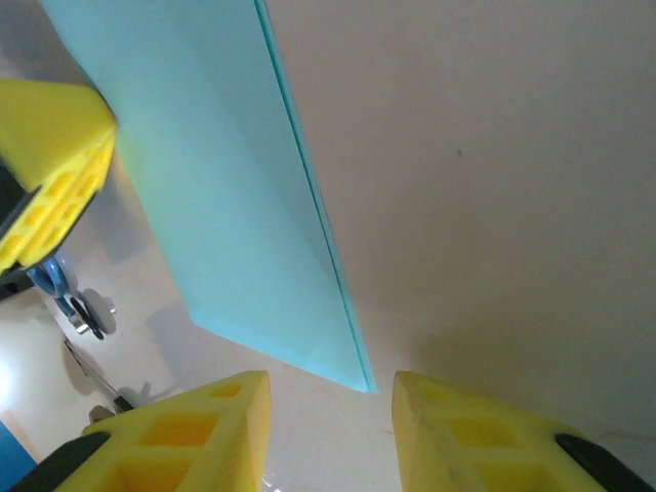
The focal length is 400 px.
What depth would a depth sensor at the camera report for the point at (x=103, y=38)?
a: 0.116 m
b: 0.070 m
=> a
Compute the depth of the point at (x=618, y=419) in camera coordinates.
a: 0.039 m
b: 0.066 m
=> b
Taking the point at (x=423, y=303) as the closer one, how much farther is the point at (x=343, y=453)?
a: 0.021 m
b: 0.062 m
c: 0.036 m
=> b
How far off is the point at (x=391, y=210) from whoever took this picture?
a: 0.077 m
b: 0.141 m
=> a
